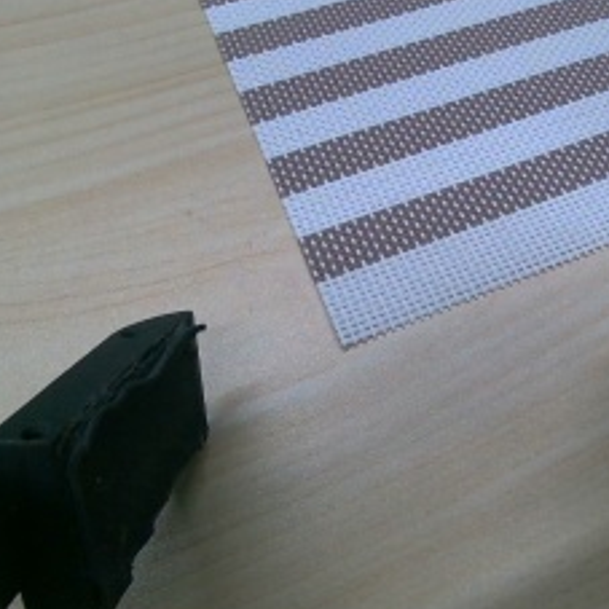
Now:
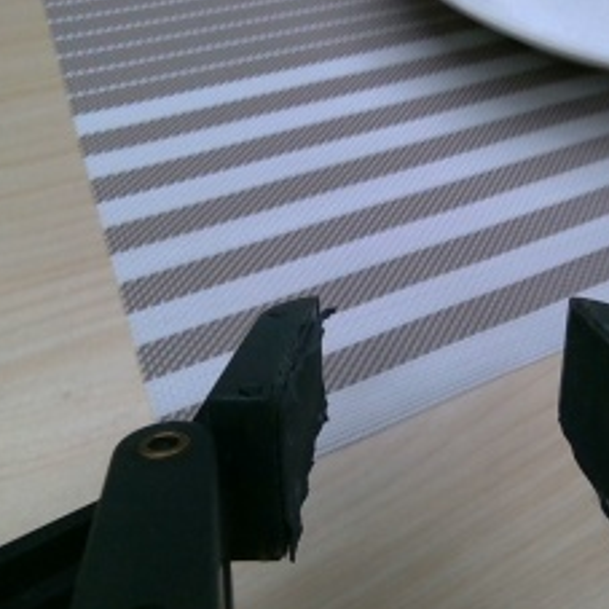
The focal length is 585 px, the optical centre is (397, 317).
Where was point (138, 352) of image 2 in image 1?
[270, 166]
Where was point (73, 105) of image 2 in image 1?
out of view
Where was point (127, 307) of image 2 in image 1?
[252, 117]
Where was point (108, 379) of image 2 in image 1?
[237, 195]
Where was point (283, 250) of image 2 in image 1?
[434, 54]
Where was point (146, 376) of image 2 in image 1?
[282, 192]
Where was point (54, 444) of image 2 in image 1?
[179, 265]
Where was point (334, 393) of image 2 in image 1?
[518, 210]
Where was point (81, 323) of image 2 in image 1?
[200, 134]
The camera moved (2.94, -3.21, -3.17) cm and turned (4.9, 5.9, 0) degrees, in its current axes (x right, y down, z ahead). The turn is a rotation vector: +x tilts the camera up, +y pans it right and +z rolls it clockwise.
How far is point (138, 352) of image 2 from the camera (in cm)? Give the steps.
In image 1: (270, 166)
Lens distortion: small
With the camera's turn undone = (270, 166) rotated by (-4.9, -5.9, 0) degrees = (208, 215)
Parallax in y = 215 − 352 = -137 px
Pixels from centre = 215 − 317 = -102 px
Depth = (focal length × move down − pixels from centre × move ahead) ÷ parallax = (585 × (-3.21) − (-102) × (-3.17)) ÷ (-137) = (-1877.85 − 323.34) ÷ (-137) = -2201.19 ÷ (-137) = 16.1 cm
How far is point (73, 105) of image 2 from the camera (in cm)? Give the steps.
In image 1: out of view, so can't triangulate
Depth by eye ≈ 20.9 cm
